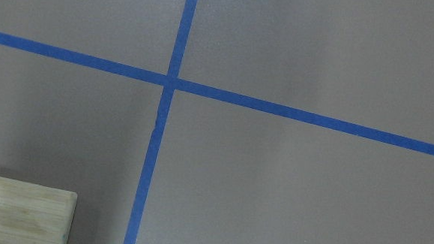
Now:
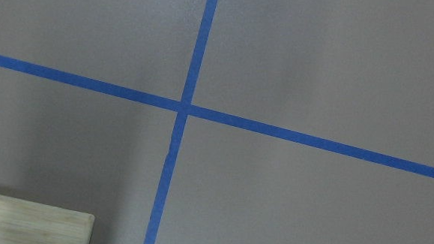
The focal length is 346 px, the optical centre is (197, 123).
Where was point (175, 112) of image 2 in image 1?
[161, 87]
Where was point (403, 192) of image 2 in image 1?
[398, 170]
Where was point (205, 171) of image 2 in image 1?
[192, 148]
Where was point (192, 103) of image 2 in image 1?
[179, 77]
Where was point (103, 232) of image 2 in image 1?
[87, 211]
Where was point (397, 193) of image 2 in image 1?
[392, 170]
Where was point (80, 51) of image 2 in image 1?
[62, 23]
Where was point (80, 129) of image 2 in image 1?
[62, 104]
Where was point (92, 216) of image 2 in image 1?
[74, 194]
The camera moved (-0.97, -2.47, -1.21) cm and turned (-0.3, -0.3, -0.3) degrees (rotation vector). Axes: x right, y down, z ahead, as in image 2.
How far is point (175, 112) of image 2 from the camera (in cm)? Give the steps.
In image 1: (161, 87)
Lens distortion: small
With the camera's turn undone = (161, 87) rotated by (0.3, 0.3, 0.3) degrees = (163, 85)
Disparity in y = 85 - 112 = -27 px
Pixels from centre = 85 - 123 = -38 px
Depth = (focal length * move down - pixels from centre * move ahead) / disparity = (346 * (-2.47) - (-38) * (-1.21)) / (-27) = (-854.62 - 45.98) / (-27) = -900.6 / (-27) = 33.4 cm
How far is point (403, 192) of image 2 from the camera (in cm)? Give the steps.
In image 1: (398, 170)
Lens distortion: small
With the camera's turn undone = (398, 170) rotated by (0.3, 0.3, 0.3) degrees = (400, 169)
Disparity in y = 169 - 192 = -23 px
Pixels from centre = 169 - 123 = 46 px
Depth = (focal length * move down - pixels from centre * move ahead) / disparity = (346 * (-2.47) - 46 * (-1.21)) / (-23) = (-854.62 - (-55.66)) / (-23) = -798.96 / (-23) = 34.7 cm
